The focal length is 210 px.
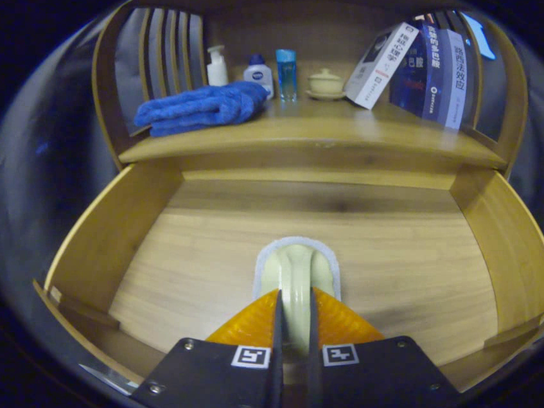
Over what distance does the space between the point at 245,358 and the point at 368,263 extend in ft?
0.617

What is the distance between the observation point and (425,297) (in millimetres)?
156

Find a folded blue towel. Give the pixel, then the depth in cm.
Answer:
(199, 108), 22.8 cm

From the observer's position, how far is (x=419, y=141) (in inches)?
7.47

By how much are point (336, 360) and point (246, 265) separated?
18.0 cm

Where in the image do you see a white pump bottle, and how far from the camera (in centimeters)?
(216, 67), 36.0 centimeters

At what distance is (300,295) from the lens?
129 millimetres

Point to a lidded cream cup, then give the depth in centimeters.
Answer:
(325,83), 33.4 centimeters

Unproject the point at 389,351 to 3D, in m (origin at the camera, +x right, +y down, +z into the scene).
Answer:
(0.045, 0.068, 0.053)

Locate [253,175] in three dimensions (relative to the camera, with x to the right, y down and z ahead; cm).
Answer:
(-3.1, -5.4, 34.7)

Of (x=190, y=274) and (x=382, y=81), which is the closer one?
(x=190, y=274)

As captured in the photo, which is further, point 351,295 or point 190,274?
point 190,274

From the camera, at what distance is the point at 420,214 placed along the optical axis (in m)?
0.251

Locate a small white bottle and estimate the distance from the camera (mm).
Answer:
(259, 74), 371 mm

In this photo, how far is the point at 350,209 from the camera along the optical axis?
0.274 m

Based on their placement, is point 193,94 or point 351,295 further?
point 193,94

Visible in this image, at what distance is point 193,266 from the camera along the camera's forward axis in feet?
0.760

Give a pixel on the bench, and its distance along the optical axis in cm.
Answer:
(318,136), 20.4 cm

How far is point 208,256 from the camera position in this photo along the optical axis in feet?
0.799

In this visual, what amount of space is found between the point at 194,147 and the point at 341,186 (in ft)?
0.733

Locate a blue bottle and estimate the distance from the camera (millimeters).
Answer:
(286, 74), 354 millimeters

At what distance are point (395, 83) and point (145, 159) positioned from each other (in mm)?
514

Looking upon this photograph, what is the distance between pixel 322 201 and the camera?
0.294 metres
